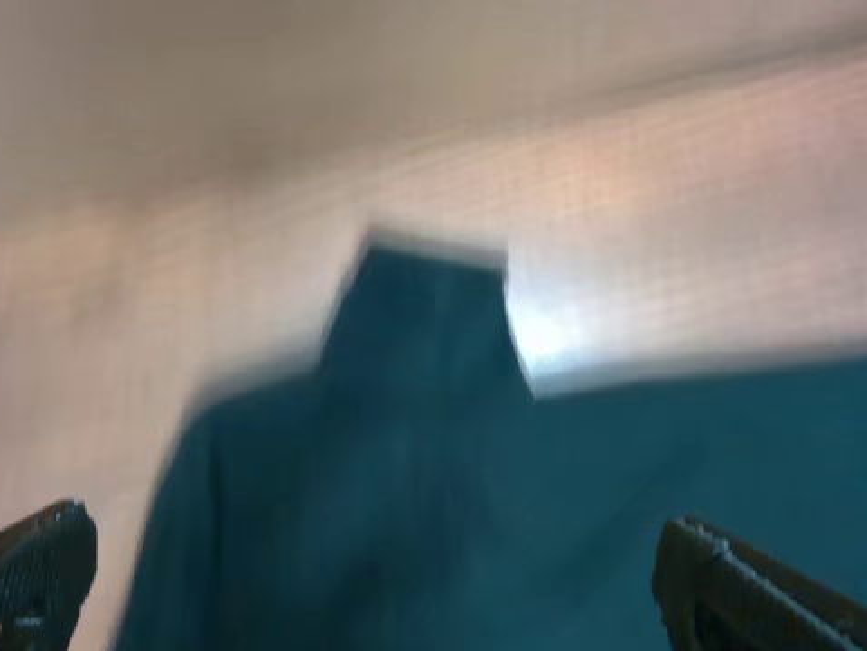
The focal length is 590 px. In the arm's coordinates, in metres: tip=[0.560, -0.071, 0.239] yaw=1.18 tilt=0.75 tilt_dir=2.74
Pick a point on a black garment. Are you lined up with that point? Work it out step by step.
Black garment: pixel (403, 509)
Going straight down, the gripper lands at: (373, 512)
Offset right in the image ≈ 0.017 m
Offset up in the image ≈ 0.001 m
Image right, in the arm's axes = (cos(yaw), sin(yaw)) = (cos(1.18), sin(1.18)) = (0.381, 0.925)
Image up, in the arm's axes = (-sin(yaw), cos(yaw)) = (-0.925, 0.381)
Move = offset right × image right + offset up × image up = 0.017 × (0.381, 0.925) + 0.001 × (-0.925, 0.381) = (0.006, 0.016) m
New position = tip + move = (0.560, -0.071) + (0.006, 0.016) = (0.566, -0.055) m
Length of the move = √(0.006² + 0.016²) = 0.017 m
Lined up (within 0.02 m)? 0.017 < 0.02, so yes
